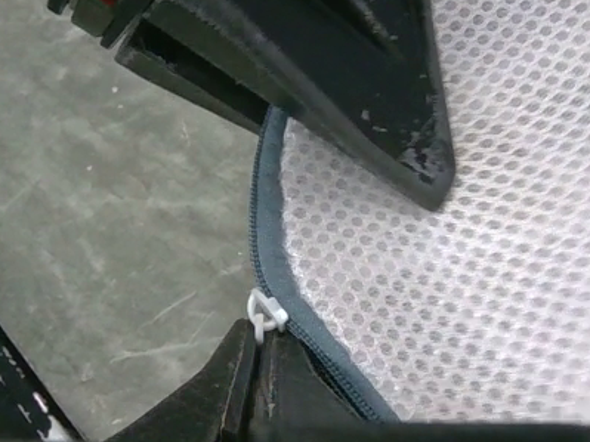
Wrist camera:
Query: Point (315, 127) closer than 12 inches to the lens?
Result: yes
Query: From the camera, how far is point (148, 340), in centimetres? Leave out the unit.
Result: 28.4
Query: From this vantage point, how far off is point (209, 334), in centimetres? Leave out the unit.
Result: 28.0
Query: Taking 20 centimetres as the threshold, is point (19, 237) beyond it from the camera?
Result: yes
